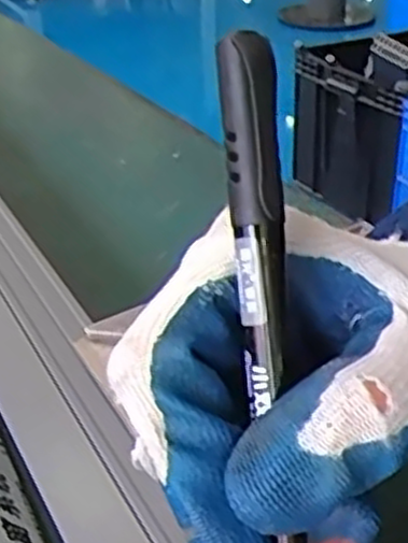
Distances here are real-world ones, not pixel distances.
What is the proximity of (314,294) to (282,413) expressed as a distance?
35 millimetres

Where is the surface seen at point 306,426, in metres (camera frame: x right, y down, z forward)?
(0.020, 0.030, 0.160)

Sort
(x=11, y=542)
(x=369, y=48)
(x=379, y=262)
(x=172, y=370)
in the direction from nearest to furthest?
(x=172, y=370) < (x=379, y=262) < (x=11, y=542) < (x=369, y=48)

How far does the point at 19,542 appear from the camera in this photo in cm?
25.4

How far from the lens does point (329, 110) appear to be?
2242 mm

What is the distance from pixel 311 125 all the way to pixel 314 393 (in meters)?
2.141

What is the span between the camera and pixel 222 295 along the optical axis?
0.178 metres

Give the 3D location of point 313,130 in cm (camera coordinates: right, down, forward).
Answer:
(29.5, -37.5, 224.7)

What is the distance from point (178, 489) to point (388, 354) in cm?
5.1

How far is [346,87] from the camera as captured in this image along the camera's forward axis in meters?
2.157

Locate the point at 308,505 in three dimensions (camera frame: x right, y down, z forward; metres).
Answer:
(0.020, 0.046, 0.158)

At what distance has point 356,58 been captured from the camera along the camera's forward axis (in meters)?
2.129

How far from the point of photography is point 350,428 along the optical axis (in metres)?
0.159

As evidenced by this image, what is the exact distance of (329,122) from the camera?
225.3cm

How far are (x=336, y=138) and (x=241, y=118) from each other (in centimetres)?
213.8

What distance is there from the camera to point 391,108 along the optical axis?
6.805 ft

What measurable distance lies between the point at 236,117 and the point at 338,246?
1.56 inches

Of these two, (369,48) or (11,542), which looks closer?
(11,542)

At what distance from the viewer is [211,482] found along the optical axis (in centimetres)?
16.5

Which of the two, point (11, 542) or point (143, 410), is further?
point (11, 542)

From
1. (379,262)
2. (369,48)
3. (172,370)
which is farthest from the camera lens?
(369,48)

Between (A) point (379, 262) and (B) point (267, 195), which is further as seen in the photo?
(A) point (379, 262)
